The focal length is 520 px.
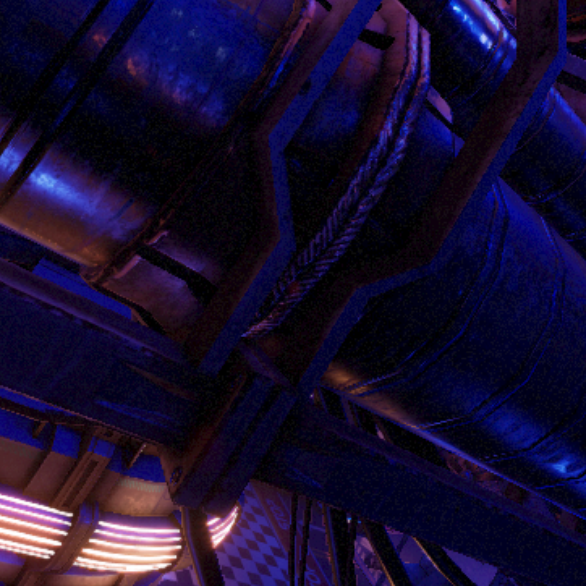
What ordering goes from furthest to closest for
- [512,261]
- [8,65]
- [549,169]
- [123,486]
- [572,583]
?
1. [123,486]
2. [549,169]
3. [572,583]
4. [512,261]
5. [8,65]

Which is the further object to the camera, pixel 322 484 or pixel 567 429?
pixel 567 429

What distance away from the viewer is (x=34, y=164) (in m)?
1.42

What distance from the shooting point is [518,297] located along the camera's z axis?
6.94 ft

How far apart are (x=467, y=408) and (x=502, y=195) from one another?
96 centimetres

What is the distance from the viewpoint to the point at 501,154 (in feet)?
5.06

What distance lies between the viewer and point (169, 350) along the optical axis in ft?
4.56

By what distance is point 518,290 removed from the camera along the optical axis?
2106 millimetres

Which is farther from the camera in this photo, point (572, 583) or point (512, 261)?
point (572, 583)

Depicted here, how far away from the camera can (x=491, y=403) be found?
234 cm

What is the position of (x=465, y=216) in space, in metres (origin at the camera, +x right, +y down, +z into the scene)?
(0.54, -0.24, 1.56)

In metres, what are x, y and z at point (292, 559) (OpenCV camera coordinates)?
(0.02, 1.62, 3.52)

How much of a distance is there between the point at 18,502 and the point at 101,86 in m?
8.82

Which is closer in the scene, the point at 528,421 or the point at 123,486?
the point at 528,421

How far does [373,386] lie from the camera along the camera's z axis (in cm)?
225

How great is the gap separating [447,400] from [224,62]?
5.44 ft

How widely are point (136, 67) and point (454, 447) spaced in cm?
235

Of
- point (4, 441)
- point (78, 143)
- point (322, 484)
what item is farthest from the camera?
point (4, 441)

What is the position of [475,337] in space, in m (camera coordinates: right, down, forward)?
(0.74, 0.17, 2.08)

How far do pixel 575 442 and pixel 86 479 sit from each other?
8089 mm

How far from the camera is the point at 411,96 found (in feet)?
4.95

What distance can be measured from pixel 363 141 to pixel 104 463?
8.69 metres

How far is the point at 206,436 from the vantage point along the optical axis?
136 cm
